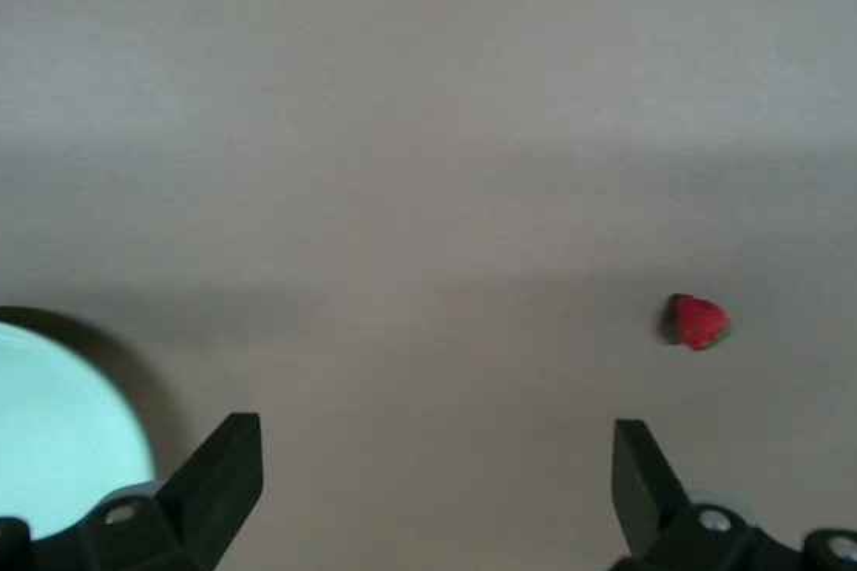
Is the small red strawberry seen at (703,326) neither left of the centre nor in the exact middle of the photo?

yes

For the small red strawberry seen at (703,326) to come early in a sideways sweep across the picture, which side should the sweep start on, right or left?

right

